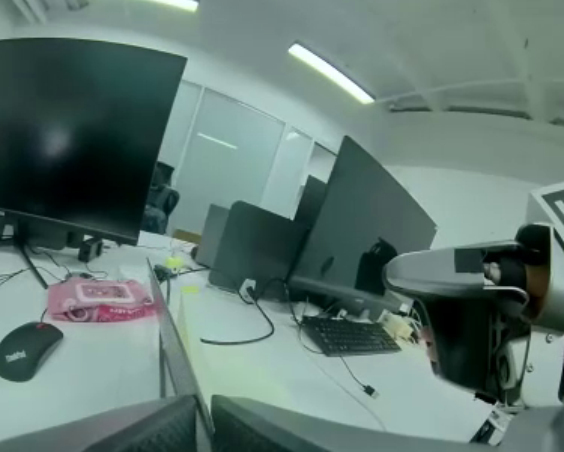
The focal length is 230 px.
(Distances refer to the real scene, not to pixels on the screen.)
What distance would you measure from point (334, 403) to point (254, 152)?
348.8 centimetres

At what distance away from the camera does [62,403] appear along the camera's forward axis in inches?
3.98

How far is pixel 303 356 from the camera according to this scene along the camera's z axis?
43.4cm

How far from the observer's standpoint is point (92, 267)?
411 millimetres

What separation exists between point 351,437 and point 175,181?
10.751ft

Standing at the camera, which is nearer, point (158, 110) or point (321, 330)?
point (158, 110)

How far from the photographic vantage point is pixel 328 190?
55.0cm

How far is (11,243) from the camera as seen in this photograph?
293 mm

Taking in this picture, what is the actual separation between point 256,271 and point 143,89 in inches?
20.23

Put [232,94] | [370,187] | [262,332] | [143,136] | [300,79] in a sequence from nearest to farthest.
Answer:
[143,136]
[262,332]
[370,187]
[232,94]
[300,79]

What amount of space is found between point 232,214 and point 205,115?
3.00 meters

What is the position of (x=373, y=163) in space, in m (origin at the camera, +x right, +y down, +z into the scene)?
(0.238, -0.163, 0.620)

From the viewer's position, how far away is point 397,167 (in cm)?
422.6

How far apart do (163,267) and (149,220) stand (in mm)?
1024

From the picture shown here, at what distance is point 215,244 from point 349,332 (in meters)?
0.50

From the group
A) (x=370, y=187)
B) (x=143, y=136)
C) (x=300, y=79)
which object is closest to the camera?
(x=143, y=136)

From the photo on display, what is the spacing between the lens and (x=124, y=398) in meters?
0.15

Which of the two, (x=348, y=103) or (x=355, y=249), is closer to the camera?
(x=355, y=249)

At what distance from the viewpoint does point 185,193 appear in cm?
301.6

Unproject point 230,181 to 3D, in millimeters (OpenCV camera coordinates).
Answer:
(-718, -664, 3352)

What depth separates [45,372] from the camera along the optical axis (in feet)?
0.38

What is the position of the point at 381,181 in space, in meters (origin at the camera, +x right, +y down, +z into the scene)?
(0.269, -0.123, 0.651)

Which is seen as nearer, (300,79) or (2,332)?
(2,332)
